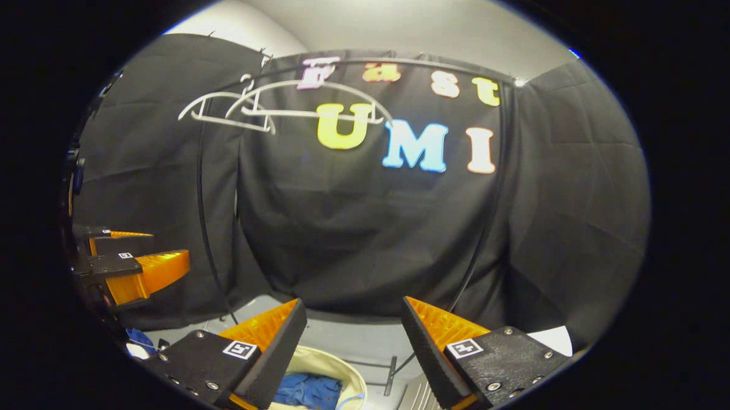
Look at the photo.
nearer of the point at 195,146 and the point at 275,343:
point at 275,343
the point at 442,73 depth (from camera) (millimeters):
874
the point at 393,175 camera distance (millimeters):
954
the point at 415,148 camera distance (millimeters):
945
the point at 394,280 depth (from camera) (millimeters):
939
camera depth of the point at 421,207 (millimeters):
947
